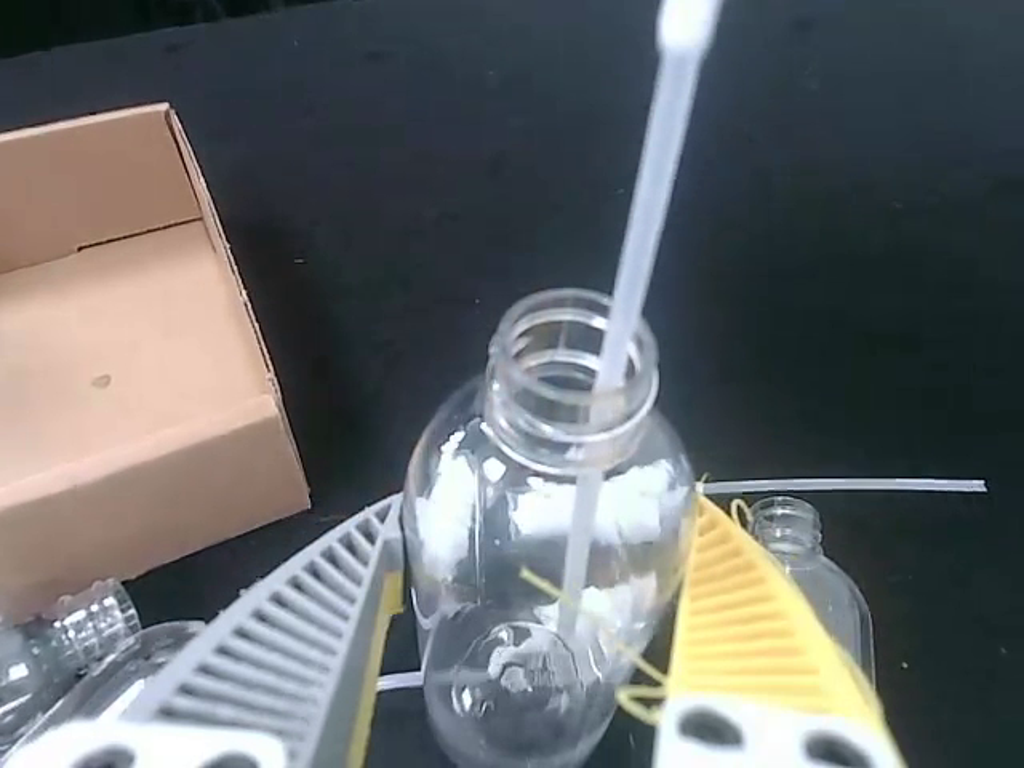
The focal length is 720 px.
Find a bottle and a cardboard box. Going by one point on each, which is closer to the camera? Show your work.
Bottle: pixel (520, 695), depth ≈ 11.3 cm
Cardboard box: pixel (133, 240), depth ≈ 30.5 cm
Depths: 11.3 < 30.5
Closer: bottle
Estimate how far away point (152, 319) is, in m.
0.282
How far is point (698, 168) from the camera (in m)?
0.354
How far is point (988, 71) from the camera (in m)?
0.410
